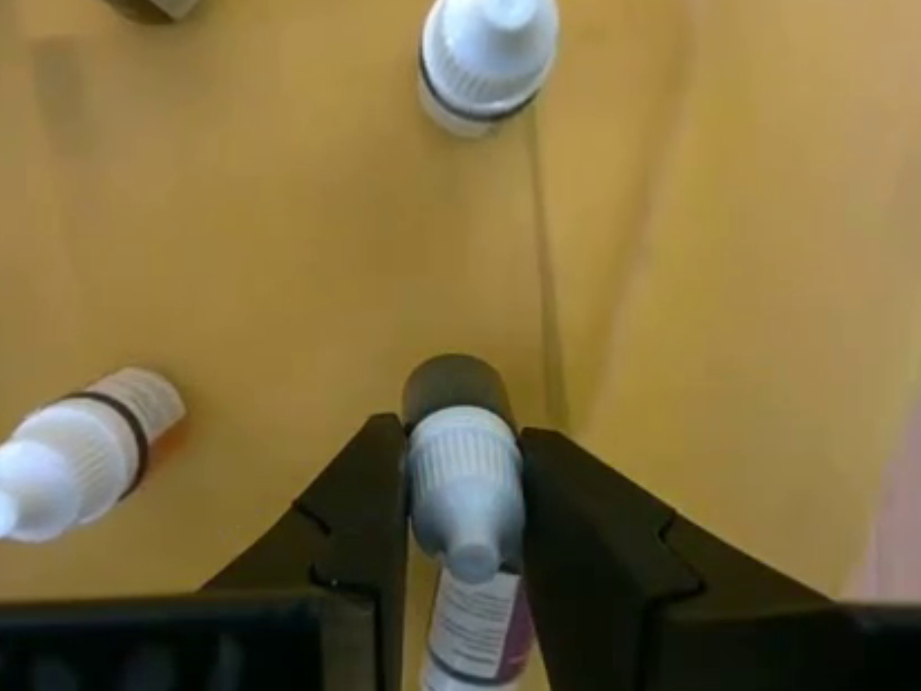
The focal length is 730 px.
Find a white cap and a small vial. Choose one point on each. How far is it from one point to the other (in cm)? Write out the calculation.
White cap: at (466, 461), depth ≈ 9.1 cm
Small vial: at (490, 30), depth ≈ 8.4 cm
Offset in the image plane ≈ 5.1 cm
Depth offset = 9.1 − 8.4 = 0.7 cm
Distance = √(offset in the image plane² + depth offset²) = √(5.1² + 0.7²) = 5.1 cm
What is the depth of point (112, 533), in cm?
14.0
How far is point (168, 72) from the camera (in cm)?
12.7
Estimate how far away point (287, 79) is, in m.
0.127
